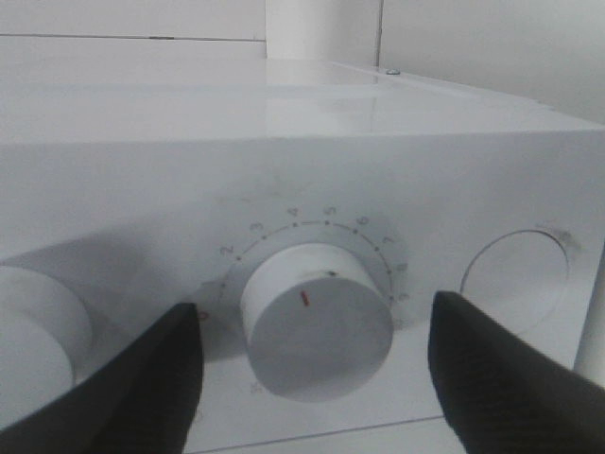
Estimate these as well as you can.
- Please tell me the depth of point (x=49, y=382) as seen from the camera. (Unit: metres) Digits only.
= 0.105
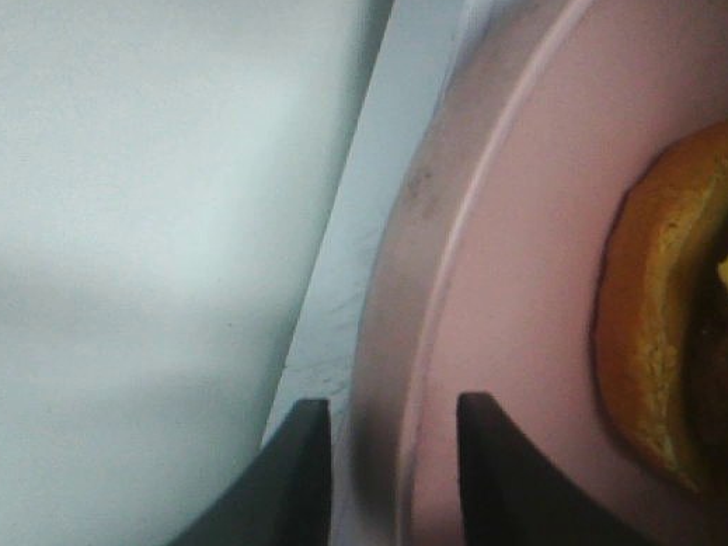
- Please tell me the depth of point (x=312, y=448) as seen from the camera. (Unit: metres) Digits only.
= 0.103
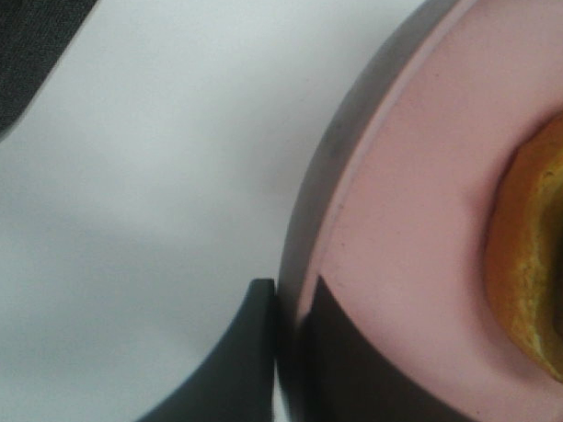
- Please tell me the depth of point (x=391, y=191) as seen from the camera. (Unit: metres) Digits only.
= 0.122
